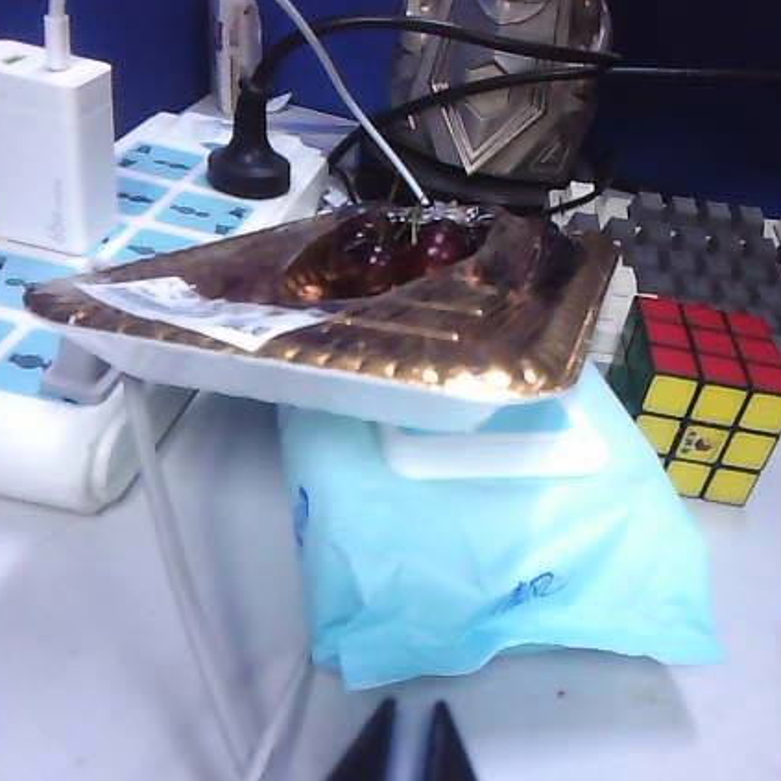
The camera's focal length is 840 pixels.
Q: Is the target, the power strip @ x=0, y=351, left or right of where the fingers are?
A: Left
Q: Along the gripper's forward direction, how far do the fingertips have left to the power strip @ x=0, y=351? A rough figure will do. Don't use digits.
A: Seven inches
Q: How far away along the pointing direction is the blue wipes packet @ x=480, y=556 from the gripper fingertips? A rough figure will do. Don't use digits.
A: Four inches
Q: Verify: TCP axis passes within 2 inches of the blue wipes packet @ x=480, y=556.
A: No
